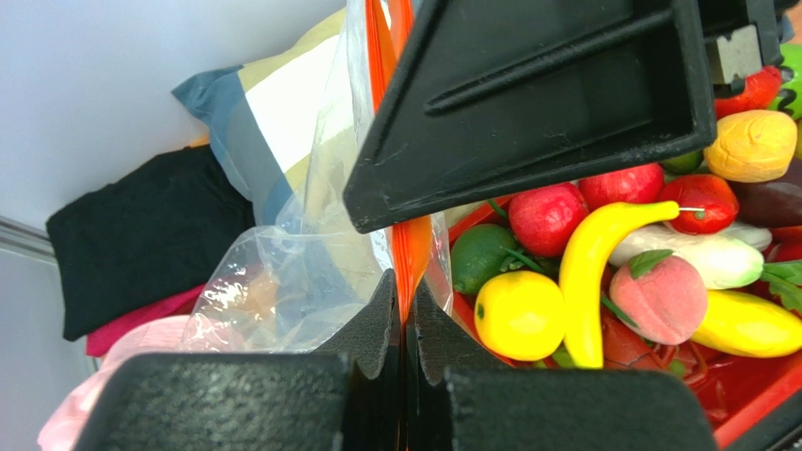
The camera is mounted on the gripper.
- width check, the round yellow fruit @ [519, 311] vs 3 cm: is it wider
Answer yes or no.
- yes
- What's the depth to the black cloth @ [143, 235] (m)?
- 0.541 m
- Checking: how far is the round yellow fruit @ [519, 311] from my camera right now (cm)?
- 33.9 cm
